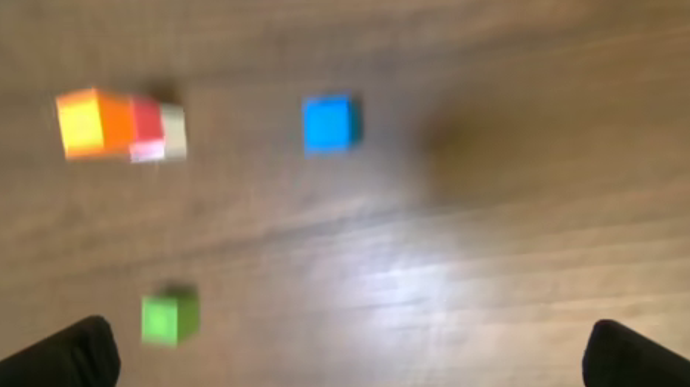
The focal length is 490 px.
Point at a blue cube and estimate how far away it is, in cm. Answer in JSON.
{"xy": [330, 123], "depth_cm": 27.2}
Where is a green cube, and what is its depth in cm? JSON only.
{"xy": [170, 318], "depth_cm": 30.5}
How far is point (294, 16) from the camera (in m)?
0.300
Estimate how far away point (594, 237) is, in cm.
26.9
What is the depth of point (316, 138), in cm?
27.5
